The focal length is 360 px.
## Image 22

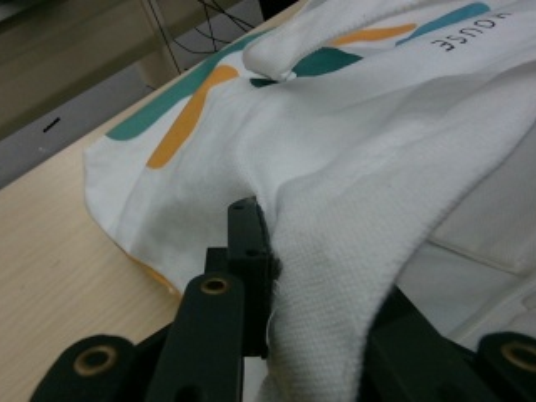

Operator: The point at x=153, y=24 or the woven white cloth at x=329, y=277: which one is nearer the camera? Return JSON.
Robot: {"value": "woven white cloth at x=329, y=277"}
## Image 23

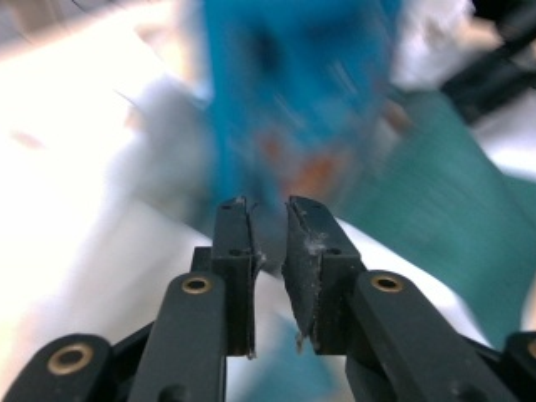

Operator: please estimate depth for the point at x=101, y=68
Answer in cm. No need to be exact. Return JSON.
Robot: {"value_cm": 36}
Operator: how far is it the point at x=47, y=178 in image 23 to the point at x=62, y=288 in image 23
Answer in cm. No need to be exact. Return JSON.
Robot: {"value_cm": 10}
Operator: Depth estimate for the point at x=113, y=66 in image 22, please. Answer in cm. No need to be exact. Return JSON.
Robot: {"value_cm": 156}
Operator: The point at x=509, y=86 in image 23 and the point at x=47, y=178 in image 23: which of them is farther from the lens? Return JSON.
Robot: {"value": "point at x=47, y=178 in image 23"}
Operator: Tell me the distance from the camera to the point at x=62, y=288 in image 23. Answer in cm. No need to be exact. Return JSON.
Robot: {"value_cm": 19}
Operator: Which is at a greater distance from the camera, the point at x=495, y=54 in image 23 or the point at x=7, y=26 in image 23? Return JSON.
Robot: {"value": "point at x=7, y=26 in image 23"}
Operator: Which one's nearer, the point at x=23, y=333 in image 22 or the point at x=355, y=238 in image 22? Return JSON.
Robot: {"value": "point at x=355, y=238 in image 22"}
